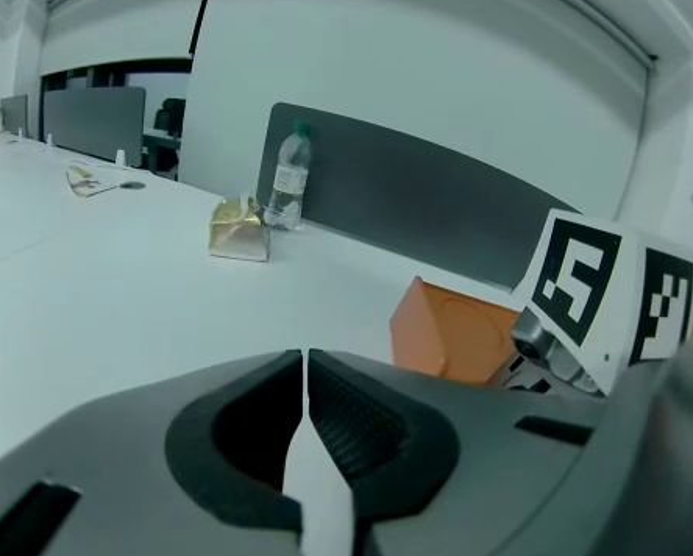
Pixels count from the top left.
**how far is the surface at <412, 177> from the surface at <348, 61> in real life
In millimeters, please.**
449 mm

**What's the range from the camera to the surface at <348, 61> (millimeters)?**
524 mm

**Give me the direct distance from the surface at <264, 119> to the surface at <94, 289>. In millimeters, please.**
700 mm

**how far away is the surface at <163, 361> from the surface at <278, 150>
In millimeters, please.**
436 mm

**How much distance separates the camera from the surface at <434, 347> (millimeters)?**
210 mm

